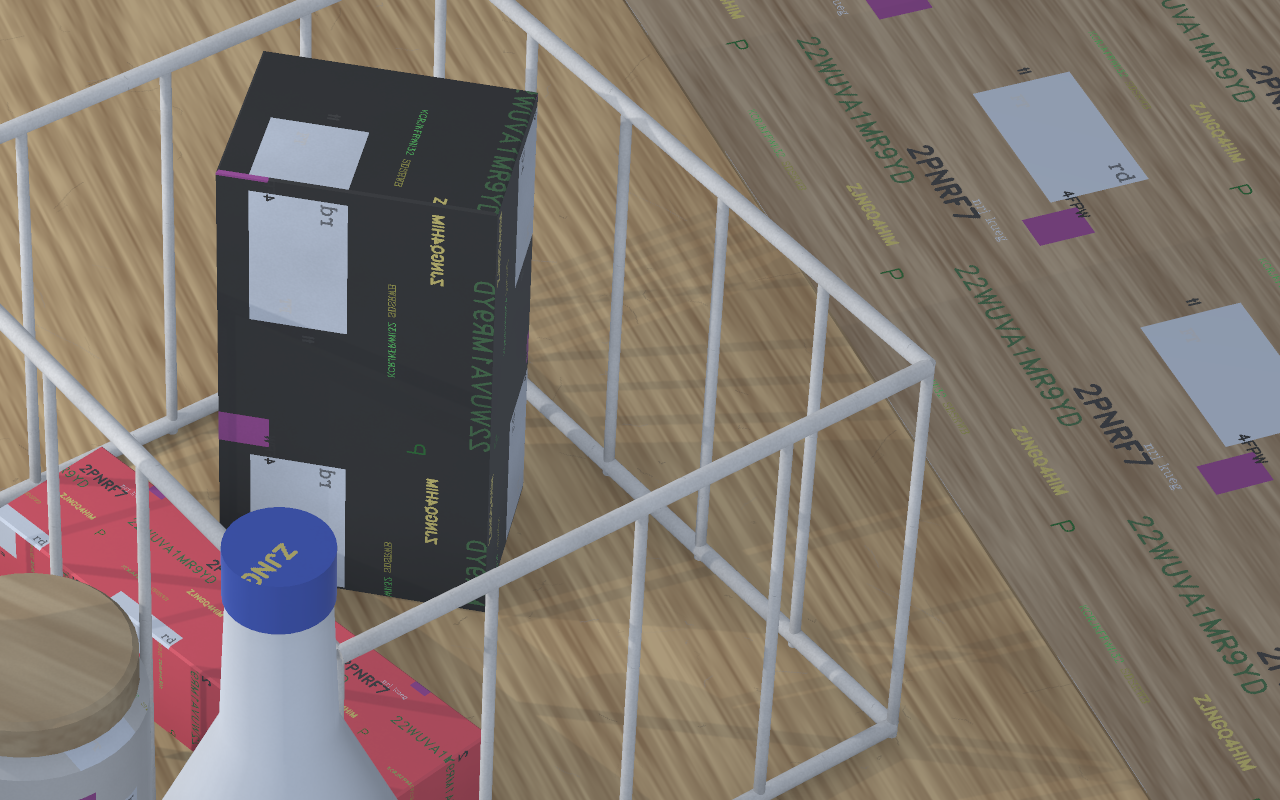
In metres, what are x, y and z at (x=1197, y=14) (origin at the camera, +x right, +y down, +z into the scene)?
(0.324, -0.224, 3.227)

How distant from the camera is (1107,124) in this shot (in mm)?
3148

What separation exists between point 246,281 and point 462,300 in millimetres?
71

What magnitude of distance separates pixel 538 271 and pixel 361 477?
7.30 inches

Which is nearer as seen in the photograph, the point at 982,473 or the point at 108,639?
the point at 108,639

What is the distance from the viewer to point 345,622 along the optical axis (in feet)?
6.039

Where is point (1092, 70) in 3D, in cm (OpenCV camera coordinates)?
(26.0, -18.9, 318.4)

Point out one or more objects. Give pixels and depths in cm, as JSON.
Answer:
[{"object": "box", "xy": [377, 315], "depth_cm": 176.8}]

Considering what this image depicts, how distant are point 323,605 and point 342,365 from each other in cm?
36.0

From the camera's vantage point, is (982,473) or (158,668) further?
(982,473)

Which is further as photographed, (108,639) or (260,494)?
(260,494)

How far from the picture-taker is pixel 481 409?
178.6 cm

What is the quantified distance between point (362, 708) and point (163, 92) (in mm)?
215

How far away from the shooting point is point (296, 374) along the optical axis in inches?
70.52

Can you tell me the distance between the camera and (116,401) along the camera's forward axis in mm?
1917

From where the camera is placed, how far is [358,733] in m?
1.746

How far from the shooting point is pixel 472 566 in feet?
6.014

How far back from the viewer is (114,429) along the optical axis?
1.665 meters
